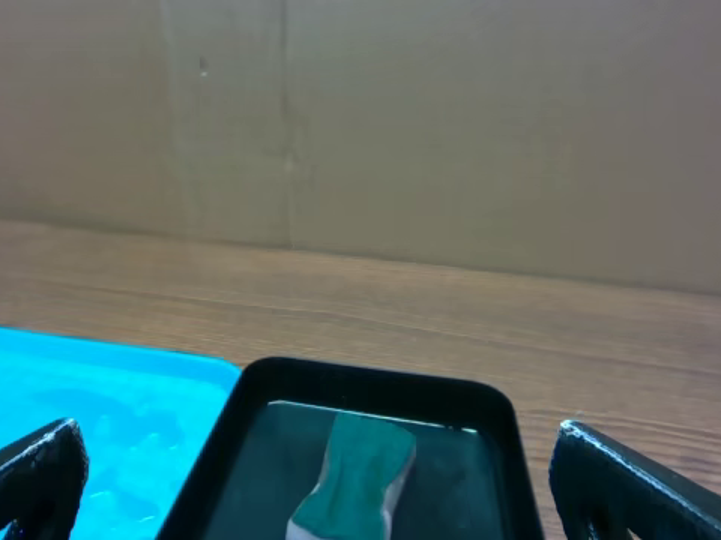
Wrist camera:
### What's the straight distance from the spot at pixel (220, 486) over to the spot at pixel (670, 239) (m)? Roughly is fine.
approx. 0.54 meters

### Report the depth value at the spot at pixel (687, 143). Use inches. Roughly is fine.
approx. 21 inches

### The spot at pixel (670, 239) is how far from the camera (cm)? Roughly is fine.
approx. 58 centimeters

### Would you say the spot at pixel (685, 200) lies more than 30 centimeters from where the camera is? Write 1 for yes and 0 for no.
1

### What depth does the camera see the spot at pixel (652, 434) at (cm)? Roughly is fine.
approx. 38 centimeters

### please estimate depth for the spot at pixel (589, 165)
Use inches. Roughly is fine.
approx. 22 inches

